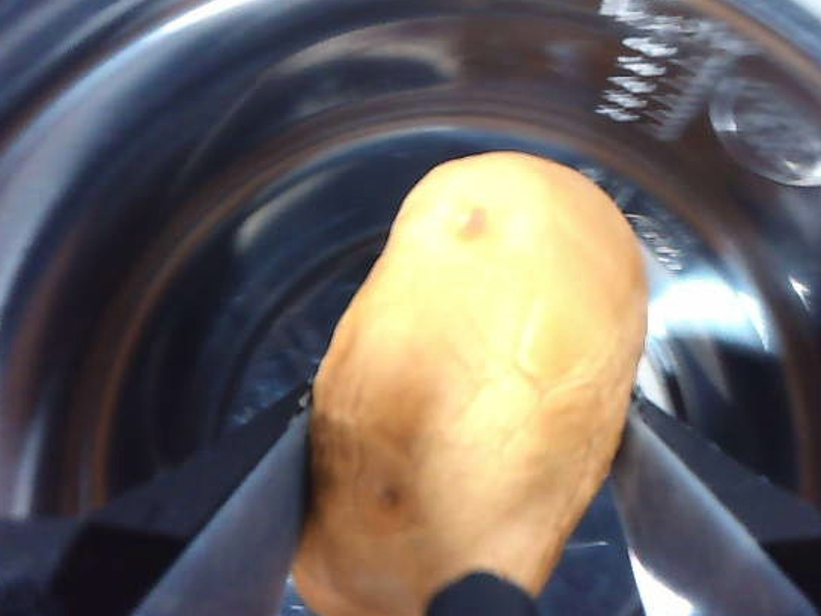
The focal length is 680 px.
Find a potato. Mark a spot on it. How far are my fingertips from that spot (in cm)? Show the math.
Where the fingertips would meet: pixel (472, 398), depth ~ 13.4 cm
Potato: pixel (479, 387), depth ~ 9.3 cm
Forward = object depth - fingertip depth = 9.3 - 13.4 = -4.1 cm
Right of the fingertips ~ 0.1 cm
Down from the fingertips ~ -0.9 cm
Distance = sqrt(forward**2 + right**2 + down**2) = sqrt((-4.1)**2 + 0.1**2 + (-0.9)**2) = 4.2 cm
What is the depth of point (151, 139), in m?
0.157
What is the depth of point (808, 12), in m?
0.127
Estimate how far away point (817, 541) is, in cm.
7.9
